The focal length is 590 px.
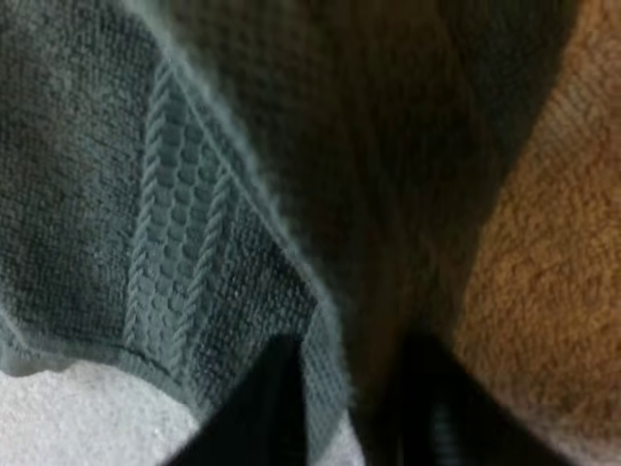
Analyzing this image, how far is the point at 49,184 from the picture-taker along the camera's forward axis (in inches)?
7.02

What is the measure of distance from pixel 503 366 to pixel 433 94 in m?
0.074

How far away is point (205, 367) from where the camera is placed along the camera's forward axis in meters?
0.174

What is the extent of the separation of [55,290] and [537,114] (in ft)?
0.487

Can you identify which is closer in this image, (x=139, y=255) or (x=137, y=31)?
(x=137, y=31)

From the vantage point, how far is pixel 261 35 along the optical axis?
3.66 inches

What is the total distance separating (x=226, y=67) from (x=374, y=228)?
3.7 centimetres

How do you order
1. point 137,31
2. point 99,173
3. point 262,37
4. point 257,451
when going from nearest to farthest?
point 257,451, point 262,37, point 137,31, point 99,173

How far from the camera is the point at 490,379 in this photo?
149 mm

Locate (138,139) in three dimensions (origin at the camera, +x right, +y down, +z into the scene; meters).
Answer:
(-0.048, -0.028, 0.160)

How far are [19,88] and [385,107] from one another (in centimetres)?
11.2

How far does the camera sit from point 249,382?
0.270ft

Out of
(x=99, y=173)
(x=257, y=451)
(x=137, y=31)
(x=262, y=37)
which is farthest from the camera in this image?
(x=99, y=173)

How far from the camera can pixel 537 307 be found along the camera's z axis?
14.4 cm

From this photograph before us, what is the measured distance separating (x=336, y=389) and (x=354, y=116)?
7.1cm

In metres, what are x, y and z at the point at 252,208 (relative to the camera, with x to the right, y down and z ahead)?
(-0.017, -0.009, 0.153)

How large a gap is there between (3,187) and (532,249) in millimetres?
152

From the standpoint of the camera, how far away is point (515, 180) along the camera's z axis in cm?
13.9

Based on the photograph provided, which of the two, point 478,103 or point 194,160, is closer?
point 478,103

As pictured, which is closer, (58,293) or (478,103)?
(478,103)

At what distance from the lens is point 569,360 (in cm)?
14.2

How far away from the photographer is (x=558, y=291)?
0.465 feet

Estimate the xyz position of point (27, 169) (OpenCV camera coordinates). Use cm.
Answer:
(-8.6, -2.2, 17.8)
